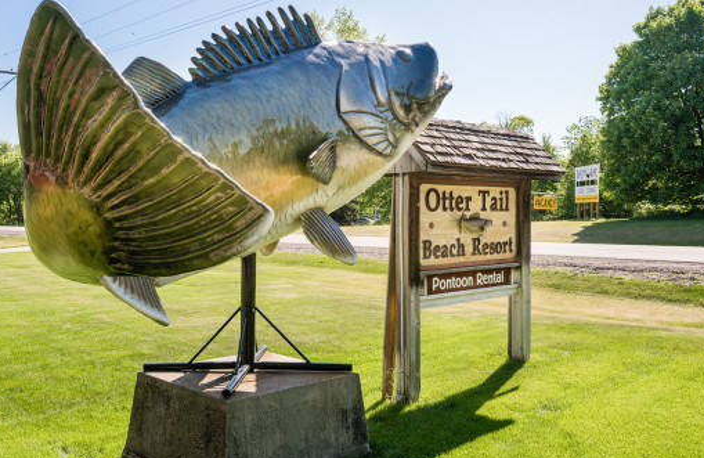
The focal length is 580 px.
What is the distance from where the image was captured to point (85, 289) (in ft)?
41.6

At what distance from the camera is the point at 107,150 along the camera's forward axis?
167cm

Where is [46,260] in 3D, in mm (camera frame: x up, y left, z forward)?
(-117, 1142, 2145)

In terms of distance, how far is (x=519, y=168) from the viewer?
645cm

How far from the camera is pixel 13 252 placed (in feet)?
73.2

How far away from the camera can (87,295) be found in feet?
38.9

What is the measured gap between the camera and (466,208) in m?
6.17

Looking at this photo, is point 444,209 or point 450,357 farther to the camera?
point 450,357

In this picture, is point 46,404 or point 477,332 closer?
point 46,404

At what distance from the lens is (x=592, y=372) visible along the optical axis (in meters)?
6.35

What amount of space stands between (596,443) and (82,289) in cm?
1142

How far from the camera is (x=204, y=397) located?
3.51m

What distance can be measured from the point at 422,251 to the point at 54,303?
8.23 meters

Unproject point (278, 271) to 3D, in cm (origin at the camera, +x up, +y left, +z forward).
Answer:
(-119, 206, 1624)

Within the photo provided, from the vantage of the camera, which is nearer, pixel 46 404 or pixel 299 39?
pixel 299 39

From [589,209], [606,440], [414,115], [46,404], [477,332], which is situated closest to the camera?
[414,115]

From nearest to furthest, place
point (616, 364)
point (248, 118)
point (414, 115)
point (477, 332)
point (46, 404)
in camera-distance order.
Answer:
point (248, 118), point (414, 115), point (46, 404), point (616, 364), point (477, 332)

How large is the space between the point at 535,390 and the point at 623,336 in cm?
295

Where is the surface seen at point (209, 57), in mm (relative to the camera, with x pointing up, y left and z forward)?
(756, 627, 2514)

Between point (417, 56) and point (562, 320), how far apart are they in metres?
7.53

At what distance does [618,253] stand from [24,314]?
15.0 m

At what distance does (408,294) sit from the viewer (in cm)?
554

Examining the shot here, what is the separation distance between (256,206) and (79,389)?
496 cm
